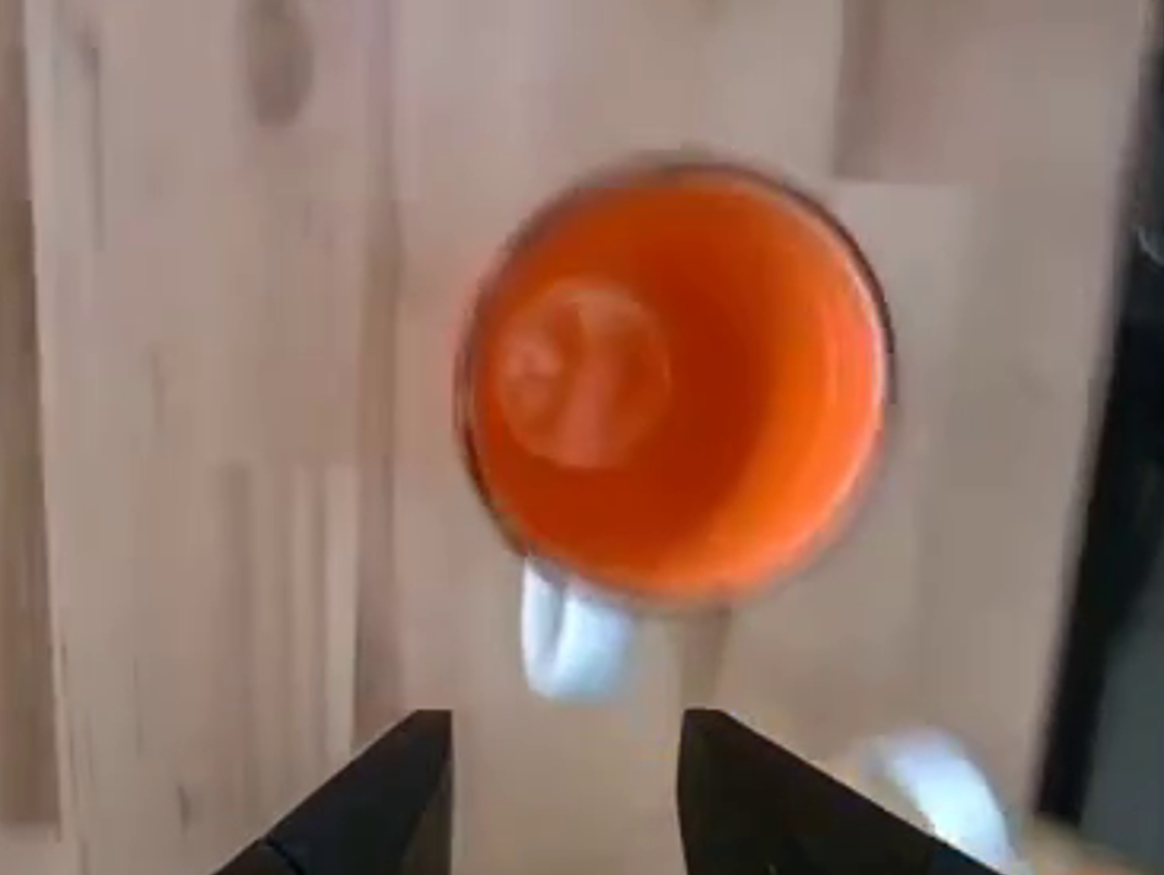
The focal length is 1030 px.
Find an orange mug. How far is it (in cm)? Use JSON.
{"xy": [675, 386], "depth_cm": 26.8}
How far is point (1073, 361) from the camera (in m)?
0.316
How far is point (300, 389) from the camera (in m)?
0.290
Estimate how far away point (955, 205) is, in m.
0.301
